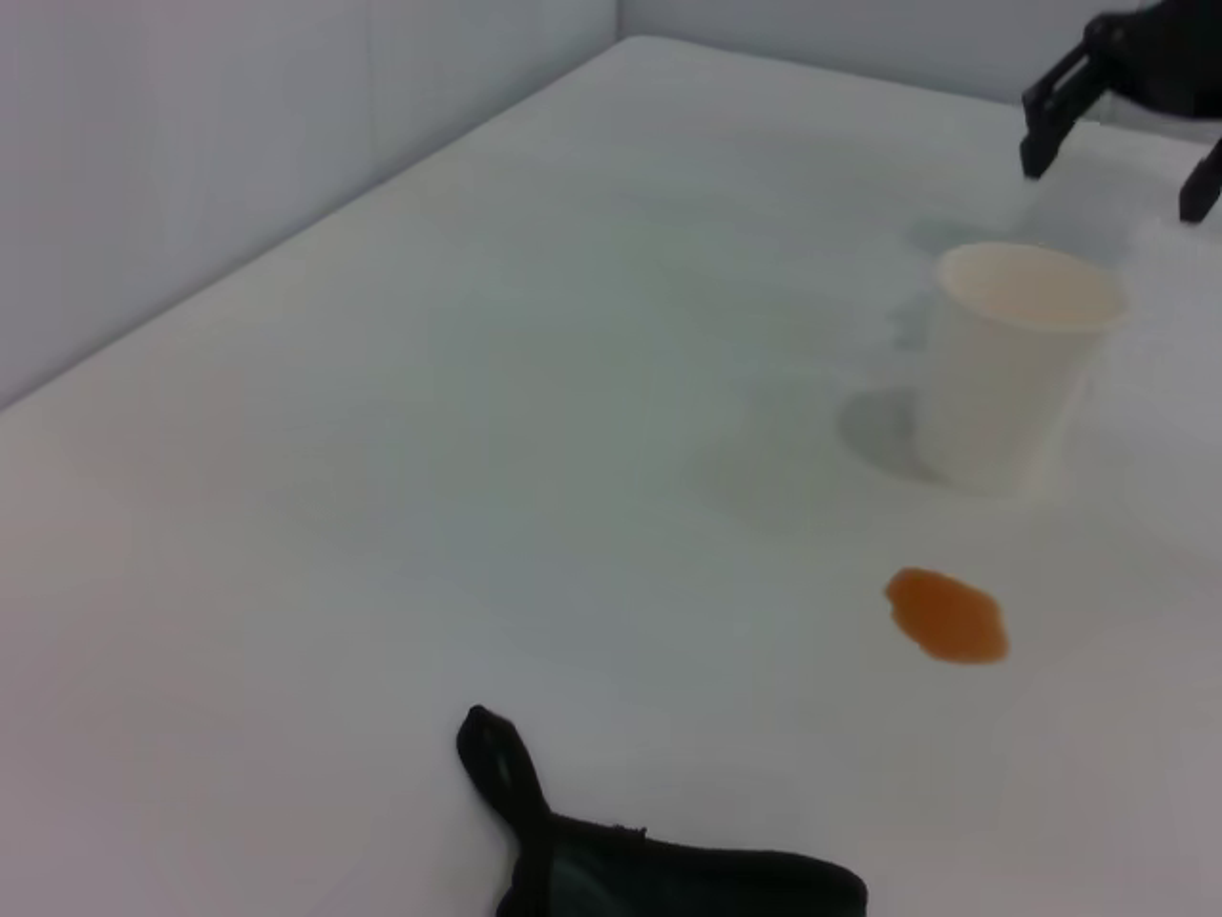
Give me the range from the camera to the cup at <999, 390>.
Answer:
about 42.8 cm
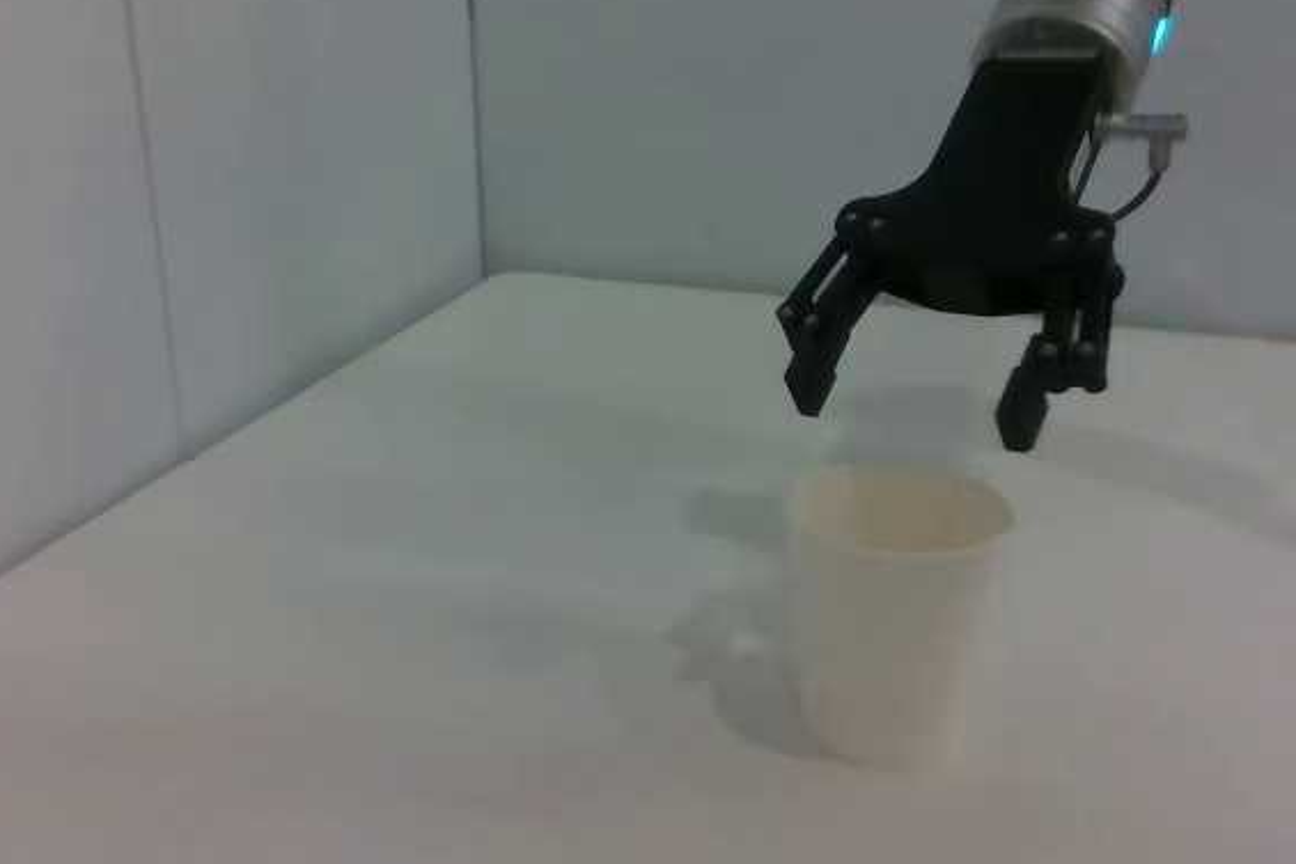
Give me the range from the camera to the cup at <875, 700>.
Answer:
about 43.5 cm
